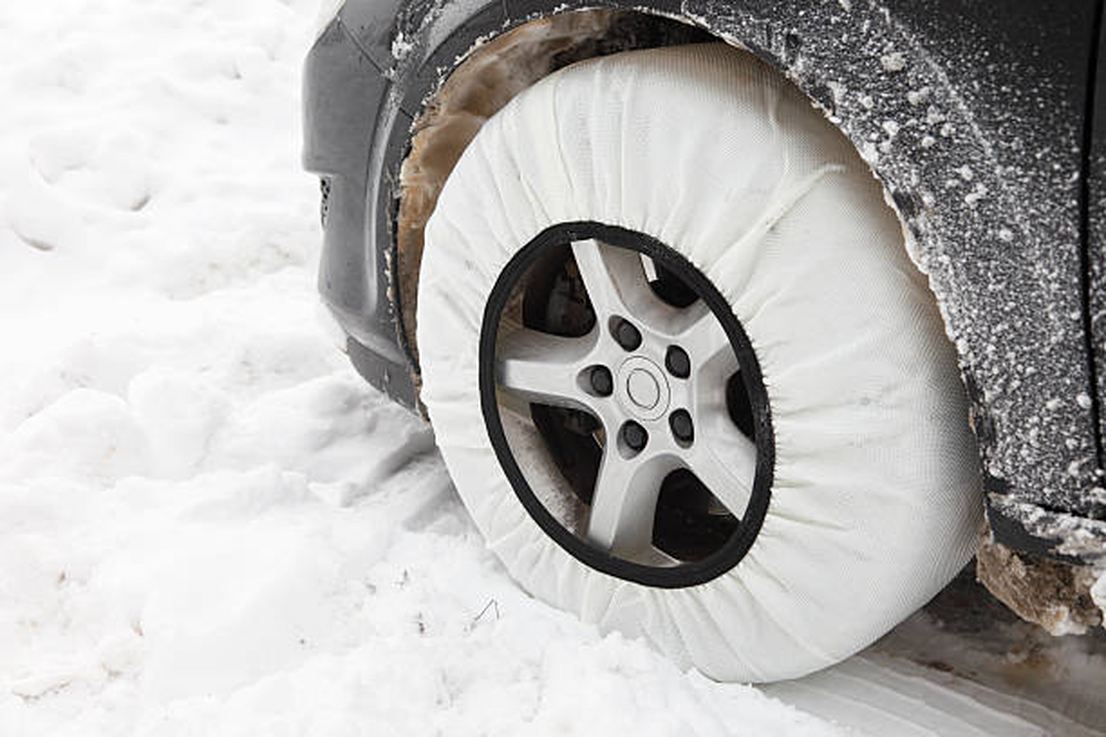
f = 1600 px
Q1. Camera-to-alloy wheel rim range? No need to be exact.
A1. 1.6 m

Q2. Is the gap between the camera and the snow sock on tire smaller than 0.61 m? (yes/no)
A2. No

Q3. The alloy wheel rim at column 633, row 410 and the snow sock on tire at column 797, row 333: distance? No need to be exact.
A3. 0.2 m

